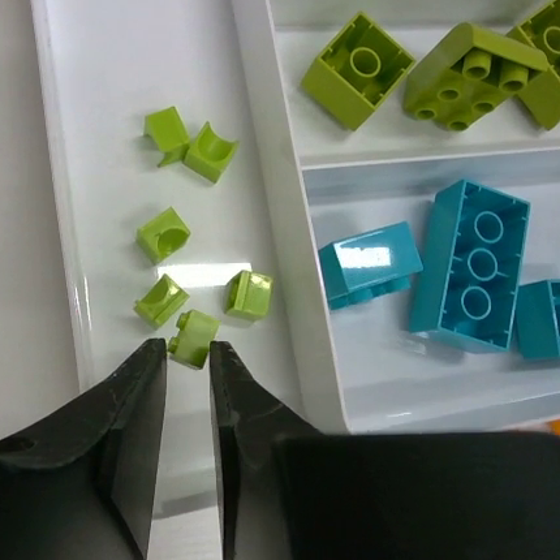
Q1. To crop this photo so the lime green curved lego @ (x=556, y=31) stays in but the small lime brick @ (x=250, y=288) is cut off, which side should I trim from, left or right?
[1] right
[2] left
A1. [2] left

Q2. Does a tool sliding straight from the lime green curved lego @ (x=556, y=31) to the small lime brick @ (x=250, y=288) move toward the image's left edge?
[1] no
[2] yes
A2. [2] yes

